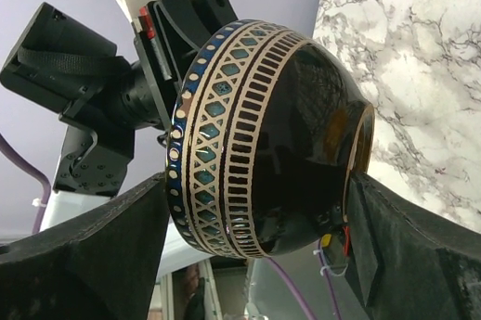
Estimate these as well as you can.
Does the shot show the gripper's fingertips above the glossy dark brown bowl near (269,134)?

nope

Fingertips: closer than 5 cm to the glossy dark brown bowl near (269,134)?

yep

